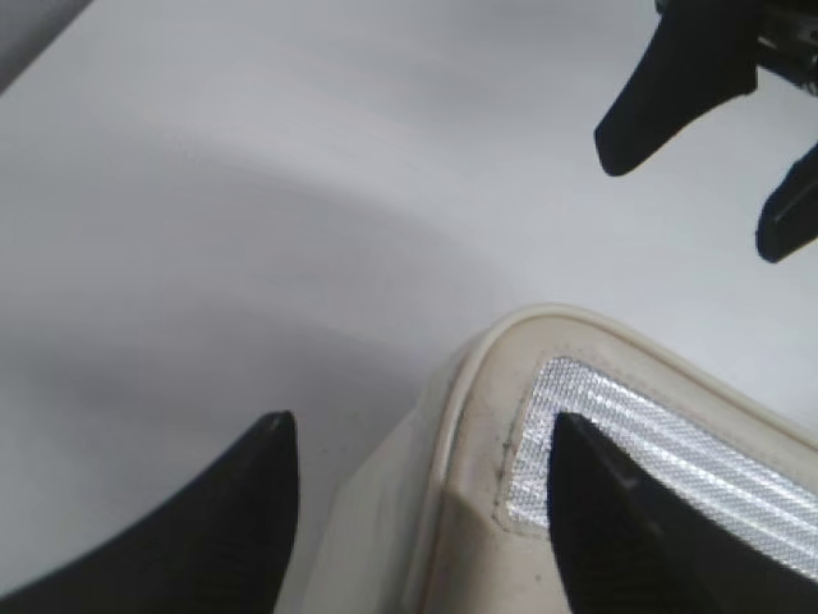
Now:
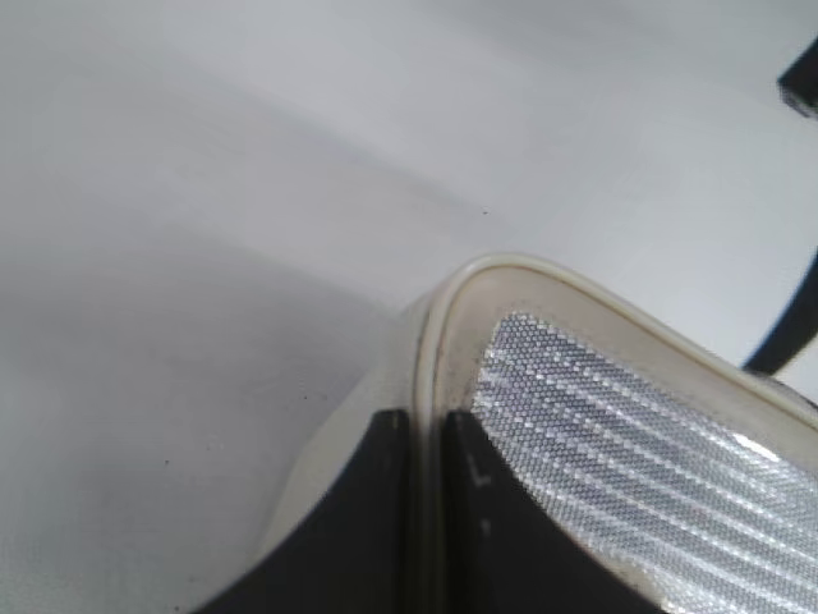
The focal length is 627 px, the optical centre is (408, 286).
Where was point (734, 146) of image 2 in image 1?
[695, 179]
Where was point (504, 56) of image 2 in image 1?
[471, 123]
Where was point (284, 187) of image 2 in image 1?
[282, 263]
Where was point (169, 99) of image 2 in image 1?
[175, 197]
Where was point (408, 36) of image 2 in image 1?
[383, 116]
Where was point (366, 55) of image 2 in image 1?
[346, 137]
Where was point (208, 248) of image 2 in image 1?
[218, 325]
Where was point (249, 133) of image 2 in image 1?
[247, 219]
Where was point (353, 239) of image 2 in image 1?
[347, 303]
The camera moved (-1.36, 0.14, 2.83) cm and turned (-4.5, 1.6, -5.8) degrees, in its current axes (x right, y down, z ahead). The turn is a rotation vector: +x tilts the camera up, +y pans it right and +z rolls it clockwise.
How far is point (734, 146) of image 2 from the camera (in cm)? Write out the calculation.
Same point in image 1: (695, 179)
Lens distortion: small
With the camera's turn undone = (695, 179) rotated by (4.5, -1.6, 5.8) degrees = (690, 158)
Disparity in x = 690 - 734 = -44 px
Pixels from centre = 690 - 408 = 282 px
Depth = (focal length * move right - pixels from centre * move ahead) / disparity = (627 * (-1.36) - 282 * 2.83) / (-44) = (-852.72 - 798.06) / (-44) = -1650.78 / (-44) = 37.5 cm
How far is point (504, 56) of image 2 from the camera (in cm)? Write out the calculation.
Same point in image 1: (471, 123)
Lens distortion: small
With the camera's turn undone = (471, 123) rotated by (4.5, -1.6, 5.8) degrees = (474, 76)
Disparity in x = 474 - 504 = -30 px
Pixels from centre = 474 - 408 = 66 px
Depth = (focal length * move right - pixels from centre * move ahead) / disparity = (627 * (-1.36) - 66 * 2.83) / (-30) = (-852.72 - 186.78) / (-30) = -1039.5 / (-30) = 34.6 cm
